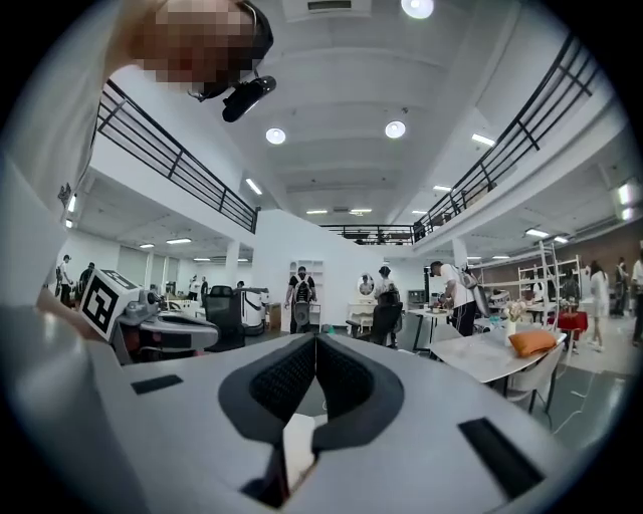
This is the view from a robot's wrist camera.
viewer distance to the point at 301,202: 8.33 m
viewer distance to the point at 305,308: 2.97 m
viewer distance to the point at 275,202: 6.79 m
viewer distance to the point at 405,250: 5.50 m
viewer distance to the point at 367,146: 4.53 m
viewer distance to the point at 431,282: 7.23 m
